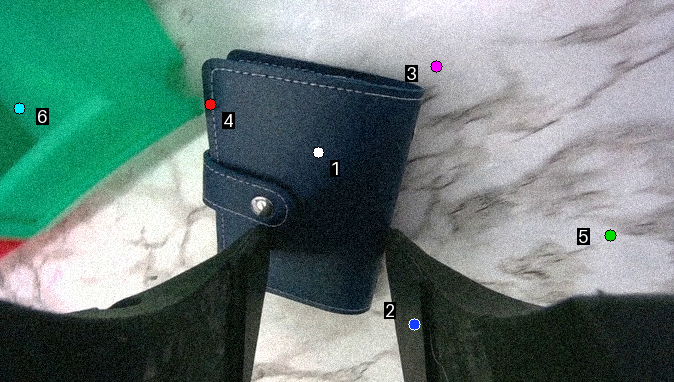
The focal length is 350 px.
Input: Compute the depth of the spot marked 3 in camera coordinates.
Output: approximately 12.2 cm
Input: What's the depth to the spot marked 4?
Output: approximately 12.4 cm
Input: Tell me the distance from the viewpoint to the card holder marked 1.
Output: approximately 12.2 cm
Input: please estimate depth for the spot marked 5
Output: approximately 13.2 cm
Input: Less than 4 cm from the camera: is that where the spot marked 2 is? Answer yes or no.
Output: no
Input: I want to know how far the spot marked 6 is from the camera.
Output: approximately 16.0 cm
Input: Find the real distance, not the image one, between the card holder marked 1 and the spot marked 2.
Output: approximately 6.4 cm
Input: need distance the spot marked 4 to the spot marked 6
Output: approximately 11.0 cm
